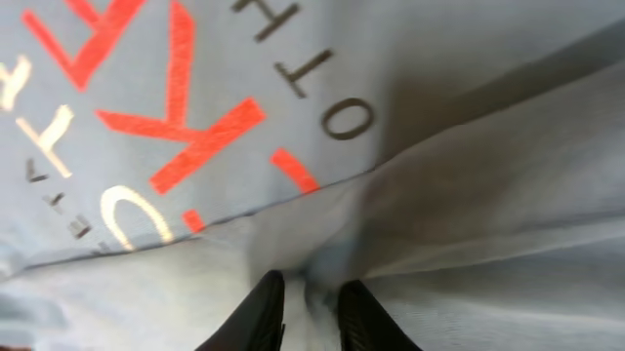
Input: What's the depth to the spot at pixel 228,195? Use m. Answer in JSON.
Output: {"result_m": 0.107}
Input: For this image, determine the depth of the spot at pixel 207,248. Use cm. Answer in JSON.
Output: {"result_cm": 12.0}
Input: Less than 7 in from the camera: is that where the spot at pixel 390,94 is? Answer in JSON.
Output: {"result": true}
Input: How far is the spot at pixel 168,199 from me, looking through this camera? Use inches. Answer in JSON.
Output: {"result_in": 4.7}
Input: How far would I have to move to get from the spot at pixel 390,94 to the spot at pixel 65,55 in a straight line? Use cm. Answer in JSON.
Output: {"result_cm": 11.3}
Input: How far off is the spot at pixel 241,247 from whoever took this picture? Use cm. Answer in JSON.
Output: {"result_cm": 11.3}
